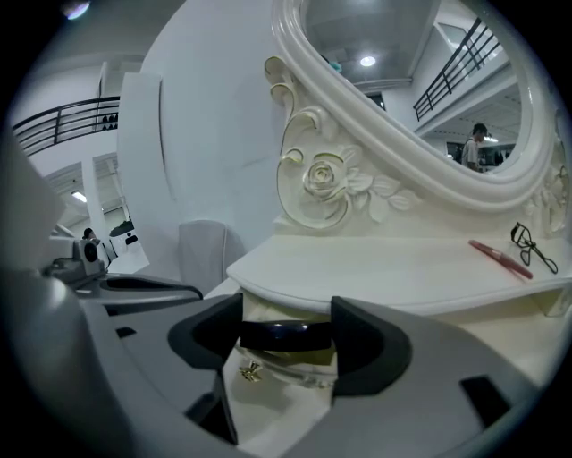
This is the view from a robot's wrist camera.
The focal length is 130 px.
**Question:** is the point at column 258, row 172 more distant from the lens than the point at column 411, row 194
**Answer:** Yes.

**Question:** Say the depth of the point at column 195, row 249. In inches, please.
**Answer:** 19.6in.

**Question:** I'd like the distance from the camera to the point at column 397, row 166. In inches, please.
**Answer:** 5.1in.

**Question:** Say how far the point at column 258, row 172 is from the point at column 357, row 208. In inches, please.
**Answer:** 8.7in.

